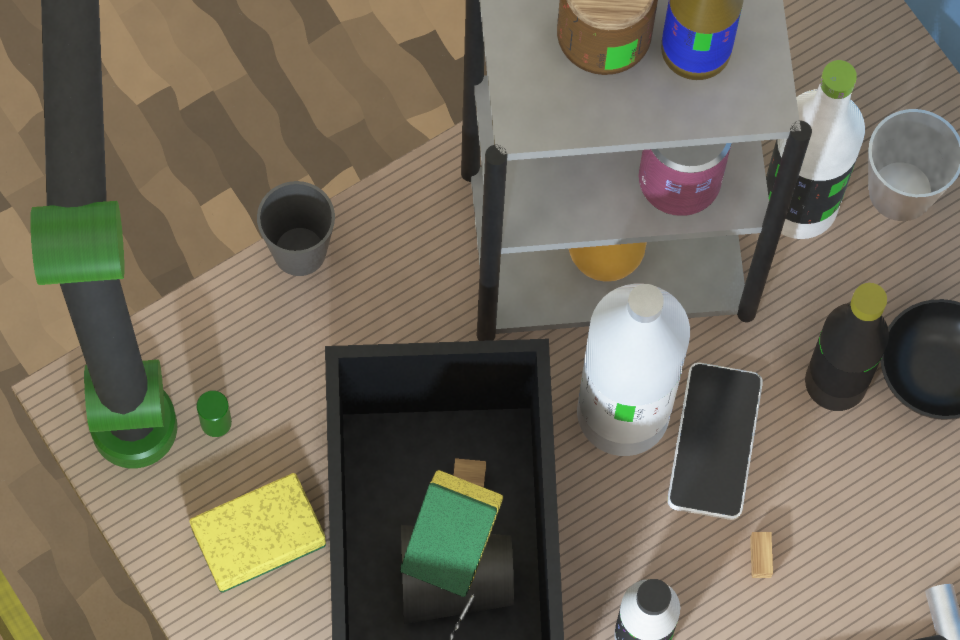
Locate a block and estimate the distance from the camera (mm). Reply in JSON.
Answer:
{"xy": [761, 555], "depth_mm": 2794}

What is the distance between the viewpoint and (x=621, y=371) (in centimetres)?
262.1

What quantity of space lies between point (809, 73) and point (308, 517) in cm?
67.1

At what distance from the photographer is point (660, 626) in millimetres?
2671

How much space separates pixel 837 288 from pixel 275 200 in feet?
1.788

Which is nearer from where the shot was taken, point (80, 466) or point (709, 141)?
point (709, 141)

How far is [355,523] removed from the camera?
281.3 centimetres

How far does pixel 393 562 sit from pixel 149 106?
1.200m

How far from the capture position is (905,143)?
291.0 cm

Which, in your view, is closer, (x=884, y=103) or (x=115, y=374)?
(x=115, y=374)

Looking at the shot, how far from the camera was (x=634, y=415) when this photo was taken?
2723mm

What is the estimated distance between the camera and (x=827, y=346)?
2.734m

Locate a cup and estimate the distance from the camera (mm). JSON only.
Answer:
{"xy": [296, 226], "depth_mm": 2905}

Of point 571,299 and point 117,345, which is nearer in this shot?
point 117,345

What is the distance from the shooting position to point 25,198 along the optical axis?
12.452 feet

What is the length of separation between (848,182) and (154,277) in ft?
3.698

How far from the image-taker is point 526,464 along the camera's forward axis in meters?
2.835

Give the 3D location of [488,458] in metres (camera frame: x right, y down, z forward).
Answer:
(0.008, 0.130, 2.836)

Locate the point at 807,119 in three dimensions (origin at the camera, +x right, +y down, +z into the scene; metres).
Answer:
(0.294, -0.180, 2.715)
